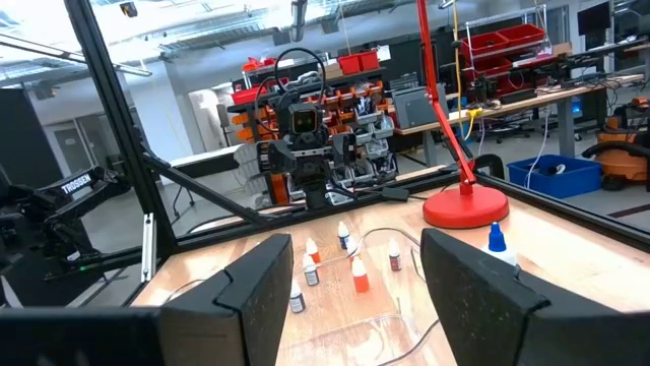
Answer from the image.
| the tiny bottle at x=299, y=303 position wrt fingertips (cm; positive means right and down and forward) | -5, +24, +25 |
